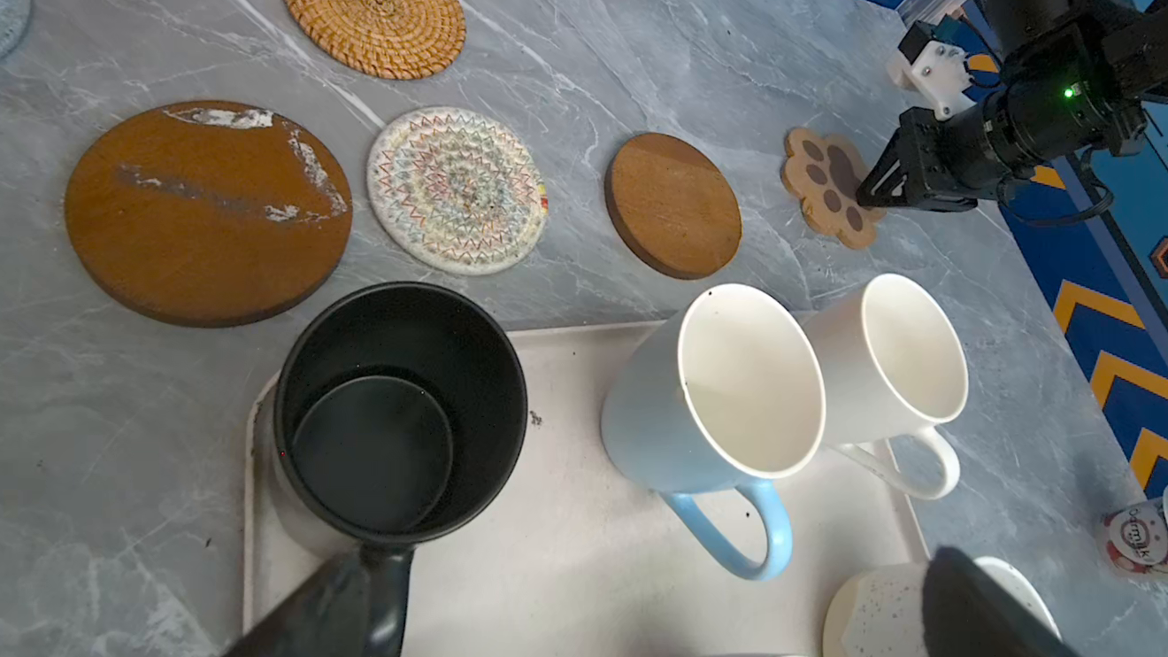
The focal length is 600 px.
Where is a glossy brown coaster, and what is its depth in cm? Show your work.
Position in the image: (205, 195)
Opposite edges: (208, 101), (208, 326)
Size in pixels = 326 - 101 = 225 px
Actual size ≈ 10.9 cm
Depth = focal length · actual size / size in pixels = 600 · 10.9 / 225 = 29.1 cm
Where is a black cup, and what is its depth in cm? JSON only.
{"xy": [400, 401], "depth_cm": 28.3}
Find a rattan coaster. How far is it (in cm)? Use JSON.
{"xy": [371, 3], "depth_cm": 38.0}
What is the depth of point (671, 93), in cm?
49.7
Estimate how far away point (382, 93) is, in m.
0.360
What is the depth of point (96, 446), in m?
0.231
